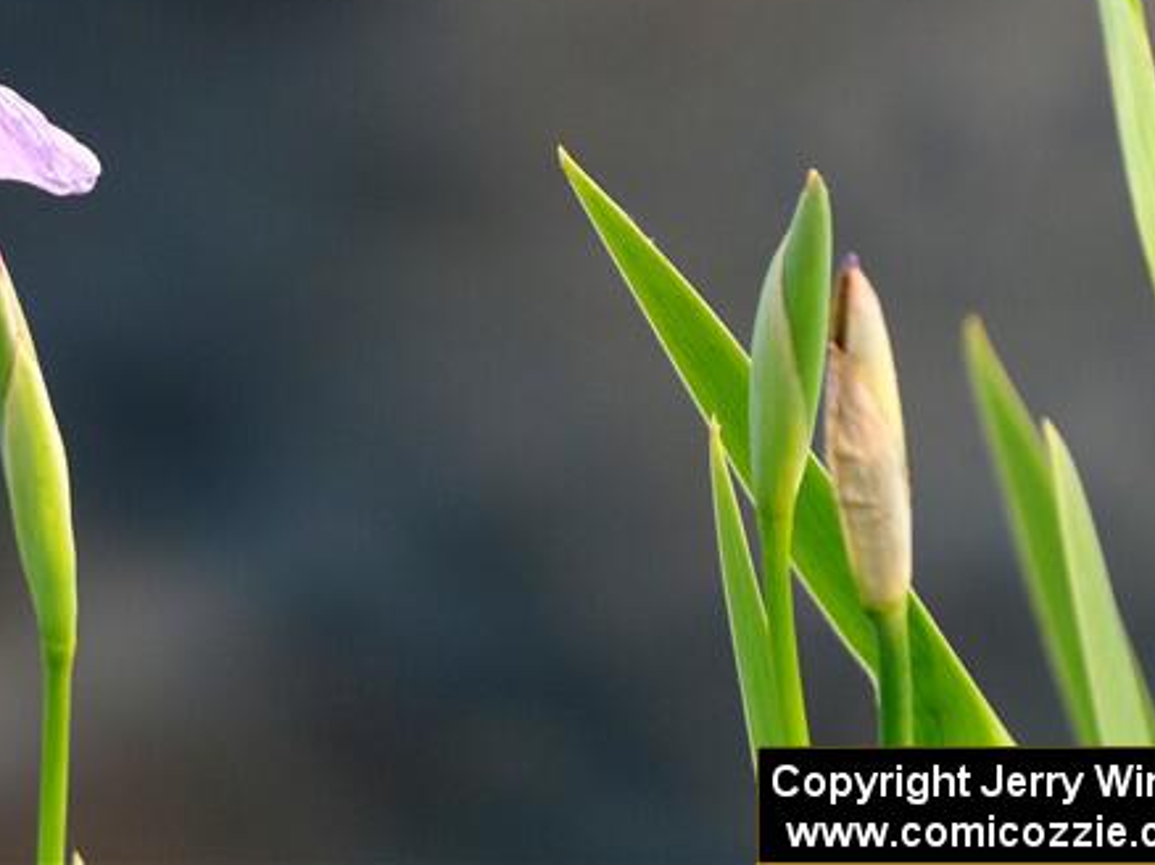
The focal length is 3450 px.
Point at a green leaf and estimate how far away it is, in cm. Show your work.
Pixel: (813, 510)
Opposite edges: (560, 156), (971, 742)
Apparent size = sqrt((971 - 560)^2 + (742 - 156)^2) = 716 px
Real size ≈ 8.2 cm
Depth = focal length * real size / apparent size = 3450 * 8.2 / 716 = 39.5 cm
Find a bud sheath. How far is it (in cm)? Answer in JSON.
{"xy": [32, 460], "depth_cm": 35.4}
